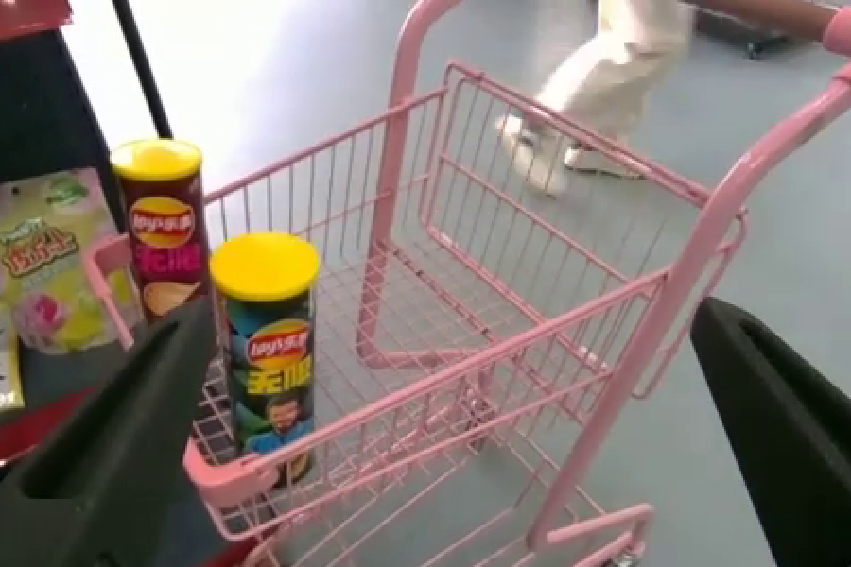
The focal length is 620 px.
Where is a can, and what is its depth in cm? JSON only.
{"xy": [154, 163], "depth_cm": 48.2}
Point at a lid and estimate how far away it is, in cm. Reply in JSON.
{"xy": [263, 263], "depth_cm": 37.9}
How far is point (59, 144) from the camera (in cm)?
82.3
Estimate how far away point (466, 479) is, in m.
1.186
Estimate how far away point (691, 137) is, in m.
2.137
